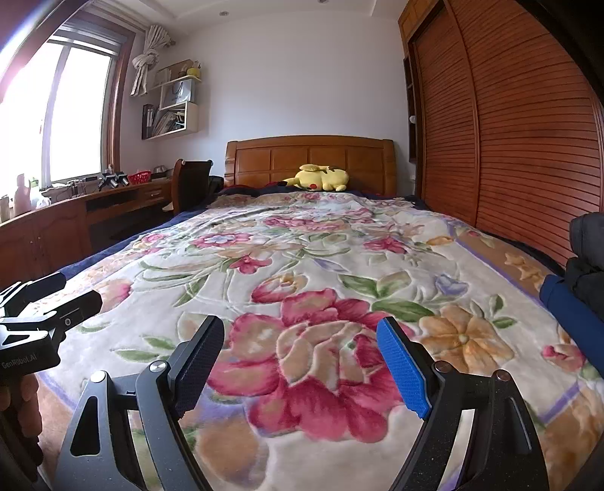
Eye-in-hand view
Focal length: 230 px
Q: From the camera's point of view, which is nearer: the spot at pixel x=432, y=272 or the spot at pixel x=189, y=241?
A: the spot at pixel x=432, y=272
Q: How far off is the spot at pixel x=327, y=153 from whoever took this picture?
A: 66.9 inches
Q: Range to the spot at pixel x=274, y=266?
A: 20.7 inches
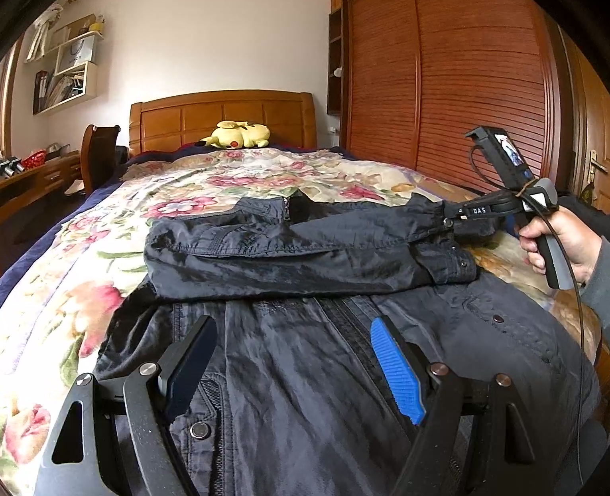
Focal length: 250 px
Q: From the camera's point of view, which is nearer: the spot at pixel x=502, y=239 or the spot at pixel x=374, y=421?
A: the spot at pixel x=374, y=421
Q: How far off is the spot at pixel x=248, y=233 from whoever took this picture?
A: 13.2 inches
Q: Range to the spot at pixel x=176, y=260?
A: 11.5 inches
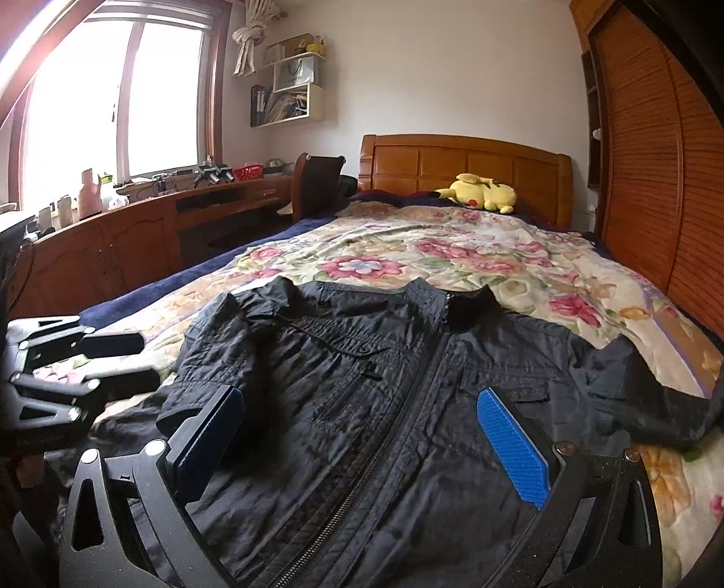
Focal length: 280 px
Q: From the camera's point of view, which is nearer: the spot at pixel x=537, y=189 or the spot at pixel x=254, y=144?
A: the spot at pixel x=537, y=189
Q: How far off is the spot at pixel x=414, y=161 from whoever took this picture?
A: 61.2 inches
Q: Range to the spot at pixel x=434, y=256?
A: 30.1 inches
